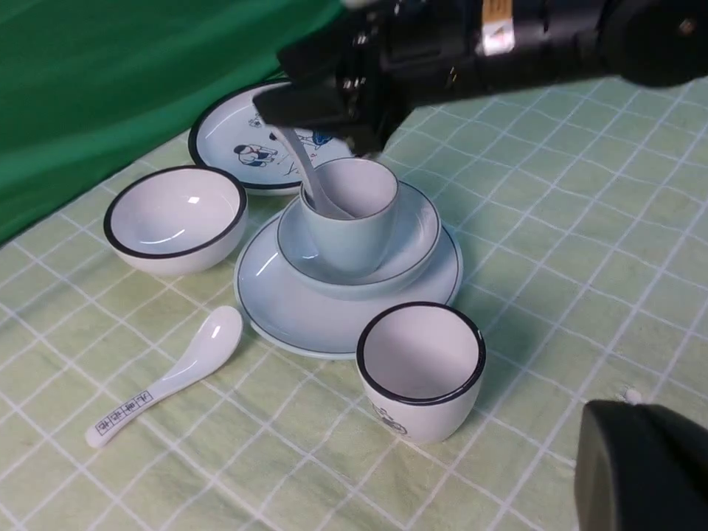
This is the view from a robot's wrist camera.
Less than 30 cm from the camera: is that where the spot at (208,26) is? Reply YES or NO. NO
Less than 61 cm from the camera: is that where the spot at (593,21) is? Reply YES or NO. YES
Less than 90 cm from the camera: is that where the spot at (101,122) is? Reply YES or NO. YES
Less than 30 cm from the camera: is that where the spot at (400,393) is? Reply YES or NO. NO
Less than 100 cm from the camera: is that where the spot at (160,85) is? Reply YES or NO. YES
Less than 30 cm from the camera: is that where the spot at (310,196) is? Reply YES or NO. NO
Tell me if the spot at (95,494) is beyond 24 cm from the camera. Reply YES or NO. YES
